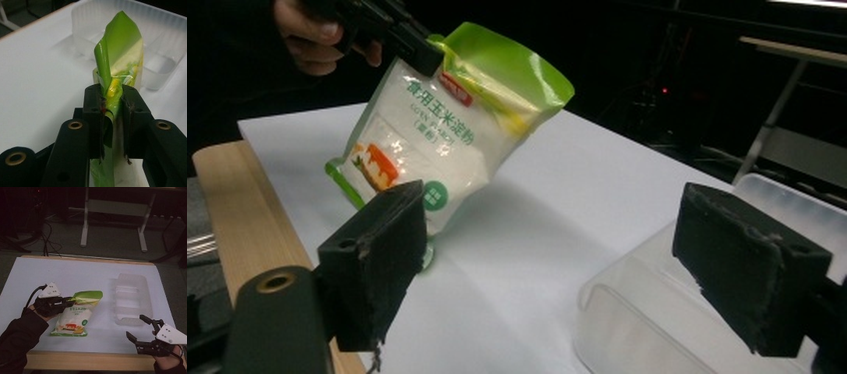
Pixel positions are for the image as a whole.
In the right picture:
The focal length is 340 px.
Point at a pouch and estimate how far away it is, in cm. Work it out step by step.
Position in the image: (443, 133)
Edge pixels: (391, 67), (496, 171)
Apparent span = √((496 − 391)² + (171 − 67)²) = 148 px
Physical span ≈ 12.7 cm
Depth = focal length × physical span / apparent span = 340 × 12.7 / 148 = 29.2 cm
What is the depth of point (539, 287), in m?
0.298
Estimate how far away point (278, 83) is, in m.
0.308
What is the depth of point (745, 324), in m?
0.075
